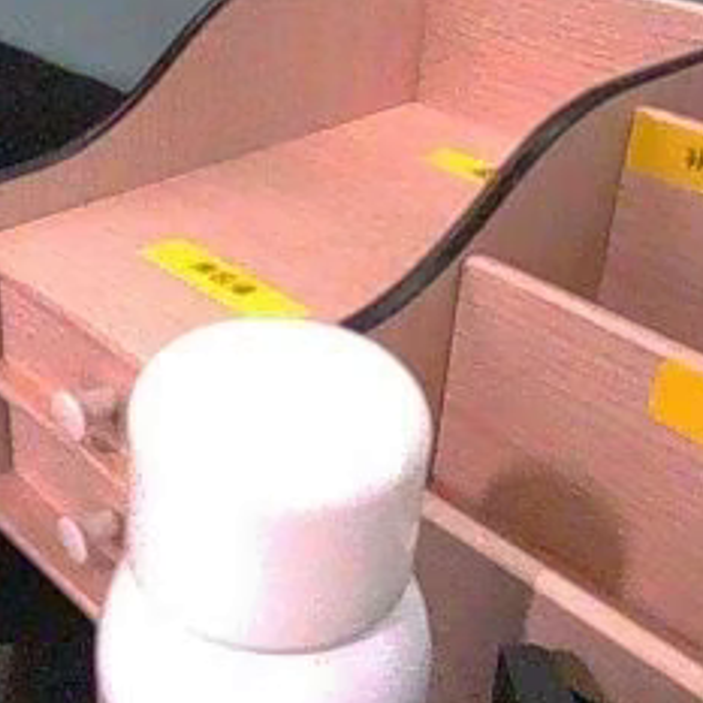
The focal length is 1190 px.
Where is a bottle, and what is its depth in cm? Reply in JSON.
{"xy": [264, 629], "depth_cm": 13.3}
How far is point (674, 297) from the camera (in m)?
0.29
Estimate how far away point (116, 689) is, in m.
0.15
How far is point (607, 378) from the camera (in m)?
0.23
